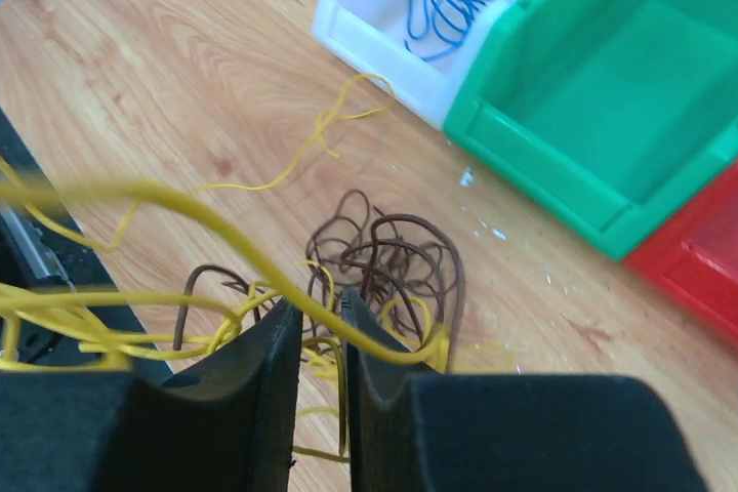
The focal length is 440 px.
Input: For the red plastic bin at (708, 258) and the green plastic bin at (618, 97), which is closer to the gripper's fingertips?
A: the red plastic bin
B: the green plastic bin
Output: A
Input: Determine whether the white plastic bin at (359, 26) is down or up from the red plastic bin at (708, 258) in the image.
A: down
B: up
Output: B
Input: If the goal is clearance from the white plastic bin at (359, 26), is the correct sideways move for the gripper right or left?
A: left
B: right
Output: A
